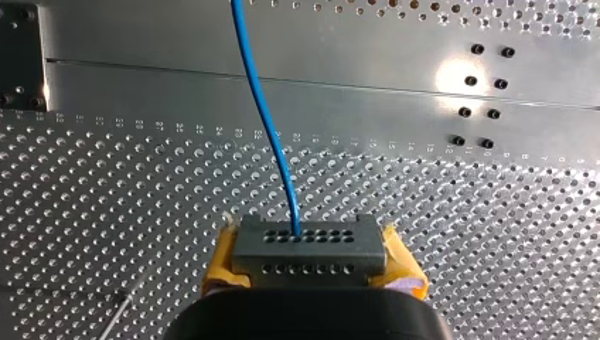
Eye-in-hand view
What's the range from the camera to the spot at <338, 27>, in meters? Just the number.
0.406
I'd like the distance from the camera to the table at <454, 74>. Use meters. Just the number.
0.421
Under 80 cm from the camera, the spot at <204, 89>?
Yes
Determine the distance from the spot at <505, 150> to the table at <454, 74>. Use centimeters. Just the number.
9.9
